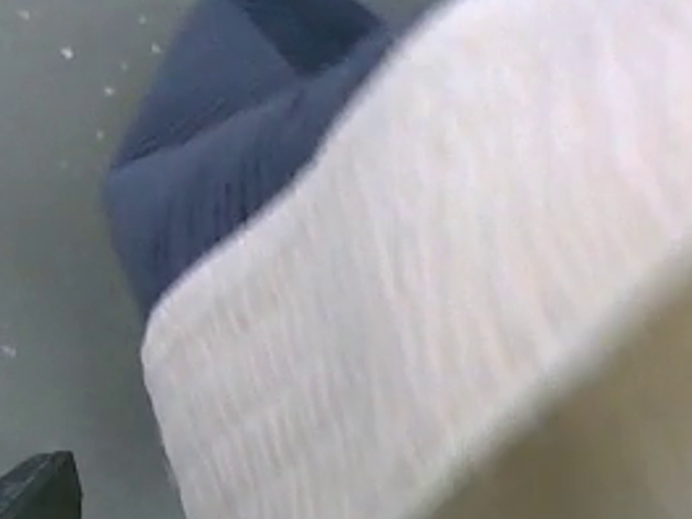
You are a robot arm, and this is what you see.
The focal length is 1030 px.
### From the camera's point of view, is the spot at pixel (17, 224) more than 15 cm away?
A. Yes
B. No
A. Yes

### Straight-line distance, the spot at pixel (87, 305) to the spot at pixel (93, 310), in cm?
0.2 cm

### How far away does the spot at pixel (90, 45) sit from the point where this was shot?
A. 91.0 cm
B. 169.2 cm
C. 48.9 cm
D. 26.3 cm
D. 26.3 cm

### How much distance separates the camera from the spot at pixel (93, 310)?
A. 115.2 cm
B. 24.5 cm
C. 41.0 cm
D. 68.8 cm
B. 24.5 cm

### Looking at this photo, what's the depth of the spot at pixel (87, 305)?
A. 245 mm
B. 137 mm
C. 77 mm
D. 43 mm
A. 245 mm

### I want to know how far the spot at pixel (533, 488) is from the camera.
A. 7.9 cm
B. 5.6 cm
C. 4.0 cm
A. 7.9 cm

